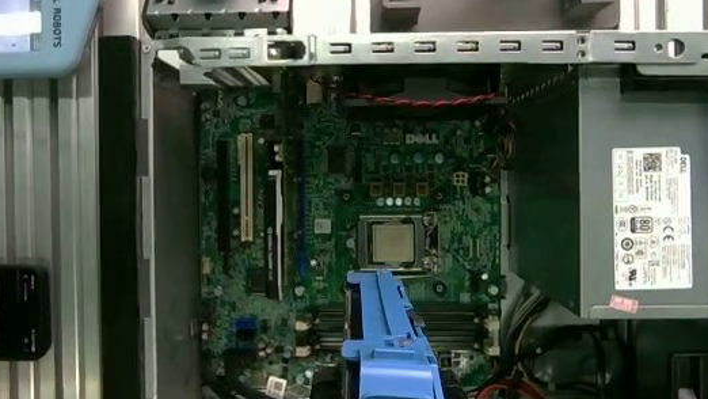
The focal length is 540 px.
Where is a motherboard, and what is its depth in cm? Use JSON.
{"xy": [322, 186], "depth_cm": 43.5}
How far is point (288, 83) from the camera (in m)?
0.38
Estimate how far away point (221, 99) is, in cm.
43.6
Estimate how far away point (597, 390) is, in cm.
43.0
